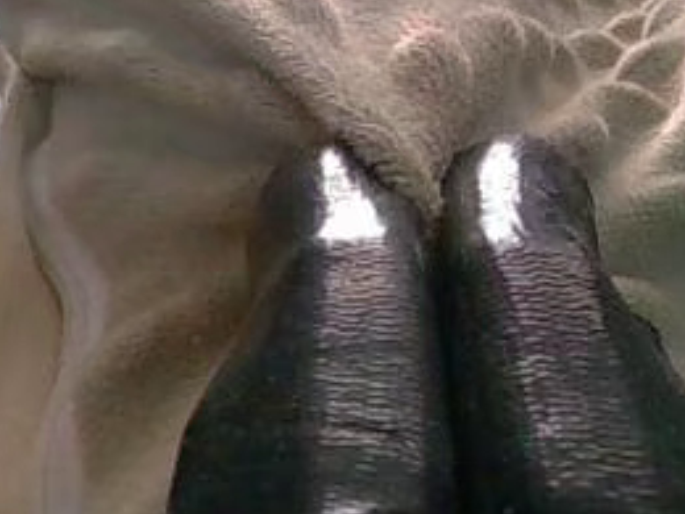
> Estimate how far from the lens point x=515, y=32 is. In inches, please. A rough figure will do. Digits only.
5
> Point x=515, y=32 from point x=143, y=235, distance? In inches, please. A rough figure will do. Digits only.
2
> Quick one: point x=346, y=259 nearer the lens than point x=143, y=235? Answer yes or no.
yes
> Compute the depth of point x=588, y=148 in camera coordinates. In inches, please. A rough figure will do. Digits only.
5
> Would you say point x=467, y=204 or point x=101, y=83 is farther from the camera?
point x=101, y=83
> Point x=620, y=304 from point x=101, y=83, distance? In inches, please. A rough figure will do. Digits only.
3
